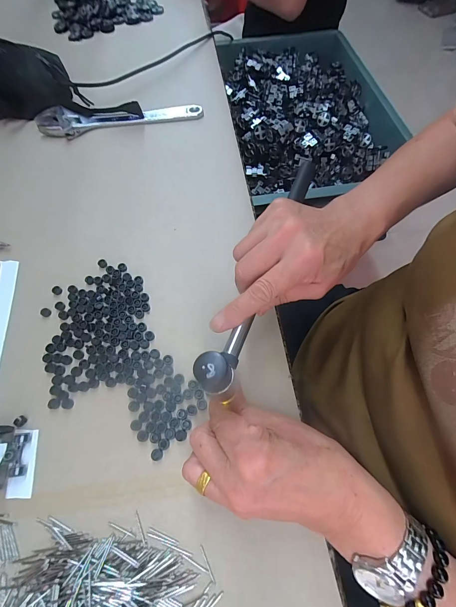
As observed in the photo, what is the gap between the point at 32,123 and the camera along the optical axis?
0.430m

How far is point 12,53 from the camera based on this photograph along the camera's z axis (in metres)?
0.407

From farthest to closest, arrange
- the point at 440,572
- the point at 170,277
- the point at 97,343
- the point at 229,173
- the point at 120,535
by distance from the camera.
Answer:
the point at 229,173
the point at 170,277
the point at 97,343
the point at 120,535
the point at 440,572

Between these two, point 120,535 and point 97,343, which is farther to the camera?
point 97,343

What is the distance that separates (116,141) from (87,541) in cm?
46.4

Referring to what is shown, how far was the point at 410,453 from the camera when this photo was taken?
0.206 m

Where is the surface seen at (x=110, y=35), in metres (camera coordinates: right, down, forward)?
(-0.231, -0.528, 0.560)

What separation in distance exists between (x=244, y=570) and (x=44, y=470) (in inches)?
6.98

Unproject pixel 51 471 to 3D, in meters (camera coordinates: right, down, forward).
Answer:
(-0.147, 0.140, 0.238)

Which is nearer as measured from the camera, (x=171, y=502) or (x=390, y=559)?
(x=390, y=559)

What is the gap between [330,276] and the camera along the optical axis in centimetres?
21.9

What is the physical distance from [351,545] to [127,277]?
296mm

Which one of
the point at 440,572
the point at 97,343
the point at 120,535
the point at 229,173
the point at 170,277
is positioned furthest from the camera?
the point at 229,173

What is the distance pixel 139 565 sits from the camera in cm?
20.7

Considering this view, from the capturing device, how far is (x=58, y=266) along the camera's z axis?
322 millimetres

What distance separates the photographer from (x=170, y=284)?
312mm

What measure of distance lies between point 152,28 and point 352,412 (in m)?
0.770

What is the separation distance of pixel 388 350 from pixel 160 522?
227mm

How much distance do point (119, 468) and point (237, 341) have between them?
0.480 feet

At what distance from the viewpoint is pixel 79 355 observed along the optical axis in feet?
0.908

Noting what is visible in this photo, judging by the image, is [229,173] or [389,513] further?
[229,173]

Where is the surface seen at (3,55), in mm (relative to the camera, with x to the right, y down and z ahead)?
(-318, -352, 404)

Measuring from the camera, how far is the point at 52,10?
0.588 m
